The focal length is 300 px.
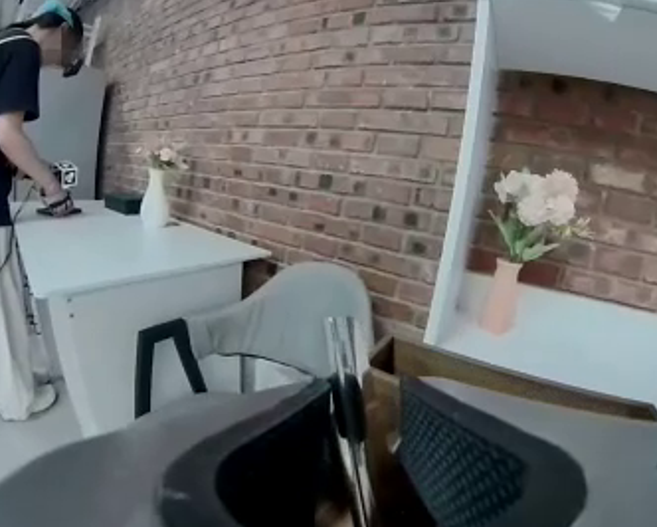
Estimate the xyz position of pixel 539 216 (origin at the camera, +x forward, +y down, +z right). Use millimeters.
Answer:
(346, -60, 288)

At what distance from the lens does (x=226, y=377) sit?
84.9cm

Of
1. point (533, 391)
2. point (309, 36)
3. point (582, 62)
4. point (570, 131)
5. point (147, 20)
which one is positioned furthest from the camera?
point (147, 20)

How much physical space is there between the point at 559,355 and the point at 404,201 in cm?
47.1

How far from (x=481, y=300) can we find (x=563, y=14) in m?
0.512

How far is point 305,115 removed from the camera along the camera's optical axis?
80.2cm

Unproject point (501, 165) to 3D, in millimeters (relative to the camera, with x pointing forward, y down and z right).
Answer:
(557, -210, 372)

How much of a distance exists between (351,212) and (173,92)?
1048 mm

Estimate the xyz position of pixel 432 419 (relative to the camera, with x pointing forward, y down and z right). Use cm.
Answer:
(8.4, 4.9, 3.1)

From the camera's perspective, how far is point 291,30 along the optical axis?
78.4 centimetres

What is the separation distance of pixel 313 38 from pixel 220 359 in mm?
968

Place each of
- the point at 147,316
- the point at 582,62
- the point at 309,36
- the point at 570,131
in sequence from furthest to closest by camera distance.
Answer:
the point at 309,36 > the point at 147,316 > the point at 570,131 > the point at 582,62

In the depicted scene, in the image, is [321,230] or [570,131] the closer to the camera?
[570,131]

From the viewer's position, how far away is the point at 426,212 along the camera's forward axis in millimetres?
670

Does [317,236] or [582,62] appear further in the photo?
[317,236]

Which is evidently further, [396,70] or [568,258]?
[396,70]

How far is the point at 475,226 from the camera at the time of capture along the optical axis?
1.964ft

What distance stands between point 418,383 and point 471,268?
1.950 ft

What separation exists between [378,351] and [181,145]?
1.271m

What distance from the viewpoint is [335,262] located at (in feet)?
2.709

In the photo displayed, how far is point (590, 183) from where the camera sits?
46.4 centimetres

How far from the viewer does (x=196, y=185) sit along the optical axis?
1.109 metres

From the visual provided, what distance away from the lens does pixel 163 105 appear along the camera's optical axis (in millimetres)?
1198
